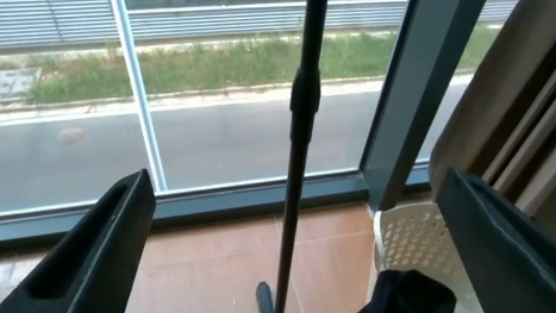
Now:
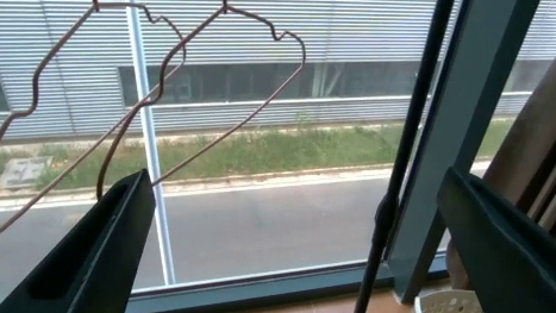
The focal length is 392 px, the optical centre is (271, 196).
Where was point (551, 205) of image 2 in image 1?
[538, 122]
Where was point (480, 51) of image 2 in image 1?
out of view
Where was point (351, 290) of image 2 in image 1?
[320, 204]
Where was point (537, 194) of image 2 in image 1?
[525, 108]
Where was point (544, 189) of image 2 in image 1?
[533, 103]
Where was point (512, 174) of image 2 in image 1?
[499, 83]
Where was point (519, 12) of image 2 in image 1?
out of view
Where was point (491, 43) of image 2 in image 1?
out of view
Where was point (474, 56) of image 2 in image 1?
out of view
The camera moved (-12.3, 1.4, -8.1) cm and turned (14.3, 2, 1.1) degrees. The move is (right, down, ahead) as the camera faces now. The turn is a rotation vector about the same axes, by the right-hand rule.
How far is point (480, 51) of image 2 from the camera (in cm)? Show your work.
Same point in image 1: out of view, so can't triangulate
Depth by eye: about 67.7 cm
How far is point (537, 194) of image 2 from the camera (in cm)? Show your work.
Same point in image 1: (525, 108)
Lens distortion: small
With the camera's turn undone = (525, 108) rotated by (-14.3, -2, -1.1) degrees = (499, 204)
Shift in x = 499 - 537 = -38 px
Pixels from centre = 499 - 271 = 228 px
Depth = (focal length * move right - pixels from centre * move ahead) / shift = (392 * (-12.3) - 228 * (-8.1)) / (-38) = (-4821.6 - (-1846.8)) / (-38) = -2974.8 / (-38) = 78.3 cm
